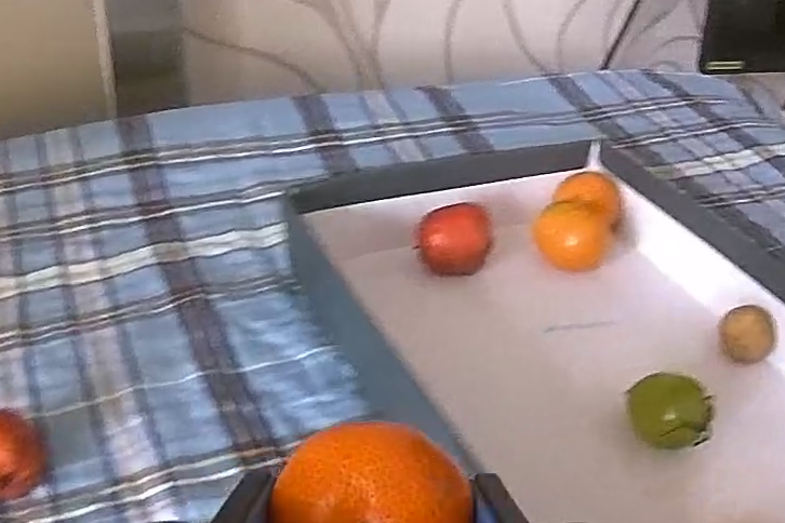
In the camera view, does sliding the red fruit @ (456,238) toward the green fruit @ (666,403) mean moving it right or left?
right
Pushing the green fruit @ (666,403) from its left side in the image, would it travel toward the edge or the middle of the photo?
the edge
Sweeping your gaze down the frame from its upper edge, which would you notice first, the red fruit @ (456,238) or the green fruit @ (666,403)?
the red fruit
